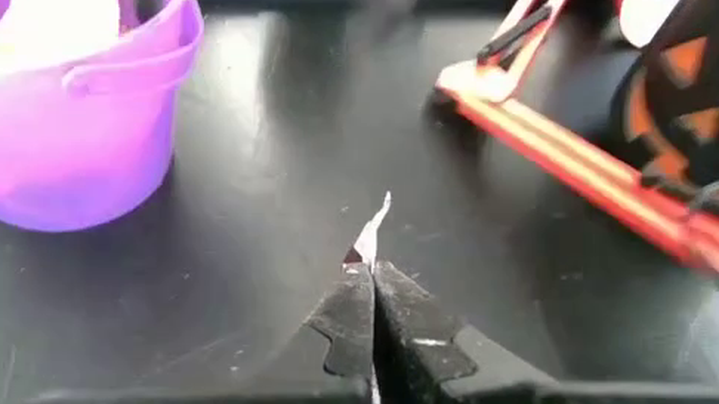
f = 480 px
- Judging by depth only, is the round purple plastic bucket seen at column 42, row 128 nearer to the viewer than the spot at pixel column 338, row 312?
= No.
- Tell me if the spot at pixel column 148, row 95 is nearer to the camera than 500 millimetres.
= Yes.
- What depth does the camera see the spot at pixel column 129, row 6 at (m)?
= 0.243
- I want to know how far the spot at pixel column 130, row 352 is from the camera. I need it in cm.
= 21.0
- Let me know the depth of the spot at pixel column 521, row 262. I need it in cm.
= 29.4
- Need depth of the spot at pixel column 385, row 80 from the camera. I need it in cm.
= 37.1
